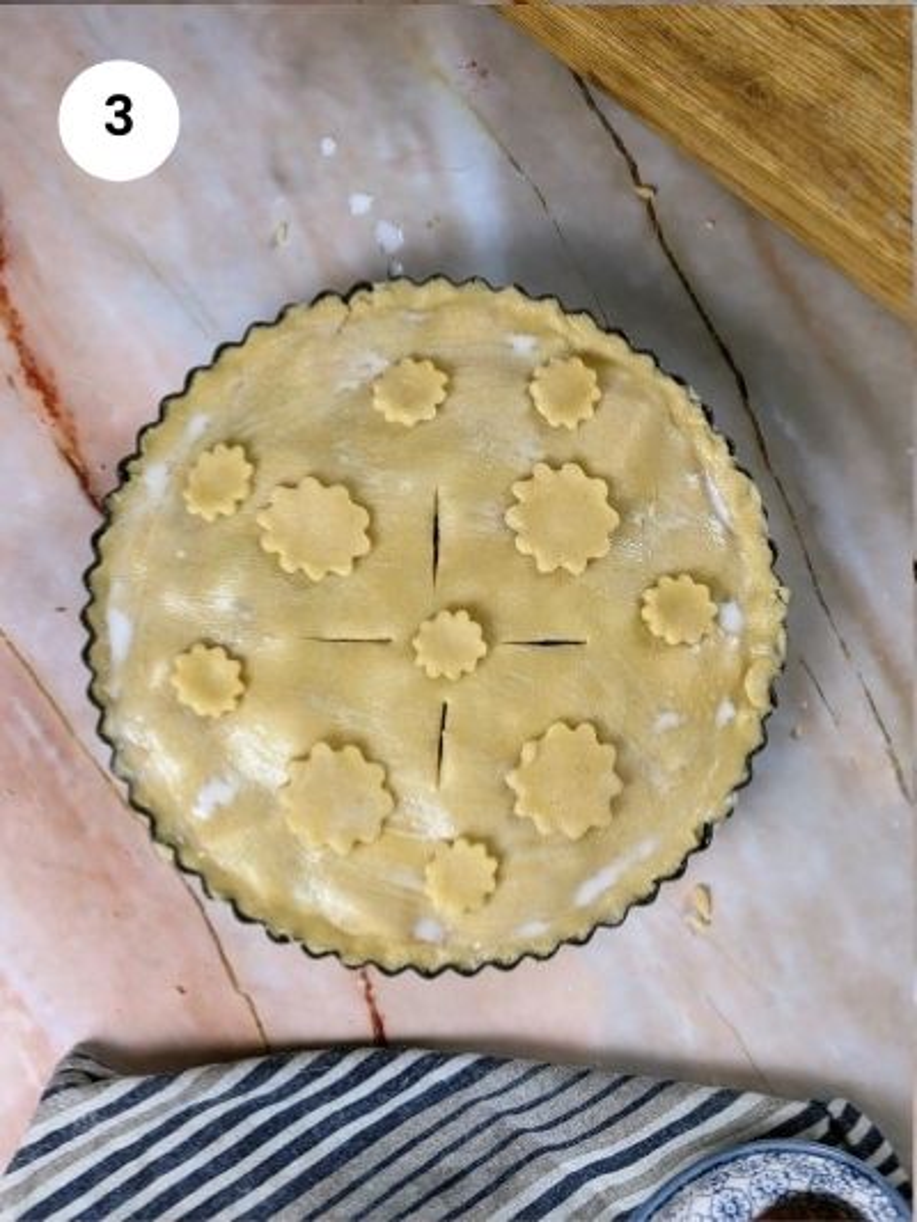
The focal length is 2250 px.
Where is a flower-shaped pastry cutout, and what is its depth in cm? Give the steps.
Pixel: (315, 528)
Endpoints: (257, 514), (370, 544)
Apparent span = sqrt((370 - 257)**2 + (544 - 514)**2) = 117 px
Real span ~ 4.2 cm
Depth = focal length * real span / apparent span = 2250 * 4.2 / 117 = 80.8 cm
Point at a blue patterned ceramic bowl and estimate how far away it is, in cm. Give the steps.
Pixel: (771, 1184)
Endpoints: (636, 1211), (886, 1181)
Apparent span = sqrt((886 - 636)**2 + (1211 - 1181)**2) = 252 px
Real span ~ 9.4 cm
Depth = focal length * real span / apparent span = 2250 * 9.4 / 252 = 83.9 cm
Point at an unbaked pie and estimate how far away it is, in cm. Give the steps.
Pixel: (432, 624)
Endpoints: (95, 645), (782, 604)
Apparent span = sqrt((782 - 95)**2 + (645 - 604)**2) = 688 px
Real span ~ 24.9 cm
Depth = focal length * real span / apparent span = 2250 * 24.9 / 688 = 81.4 cm
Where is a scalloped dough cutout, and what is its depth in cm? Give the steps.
Pixel: (567, 780)
Endpoints: (558, 833), (581, 723)
Apparent span = sqrt((581 - 558)**2 + (833 - 723)**2) = 112 px
Real span ~ 4.1 cm
Depth = focal length * real span / apparent span = 2250 * 4.1 / 112 = 82.4 cm
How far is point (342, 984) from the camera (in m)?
0.889
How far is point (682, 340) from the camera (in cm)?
89.2
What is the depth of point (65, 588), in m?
0.876
